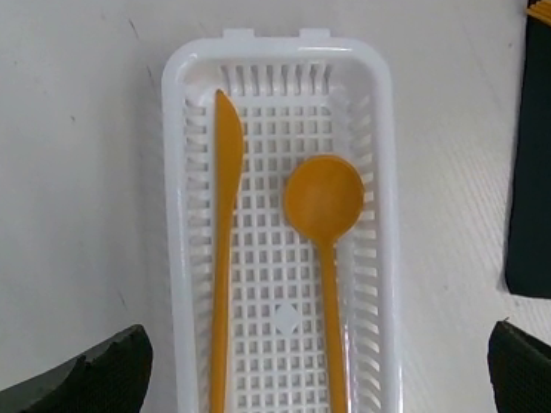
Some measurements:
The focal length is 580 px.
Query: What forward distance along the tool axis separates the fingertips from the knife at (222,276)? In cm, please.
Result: I'd say 10.6 cm.
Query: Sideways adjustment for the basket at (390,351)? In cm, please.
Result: Something like 3.5 cm right.
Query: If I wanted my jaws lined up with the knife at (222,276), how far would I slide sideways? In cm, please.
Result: Roughly 5.0 cm left for the knife at (222,276).
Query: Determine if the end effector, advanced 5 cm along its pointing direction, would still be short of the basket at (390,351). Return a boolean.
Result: True
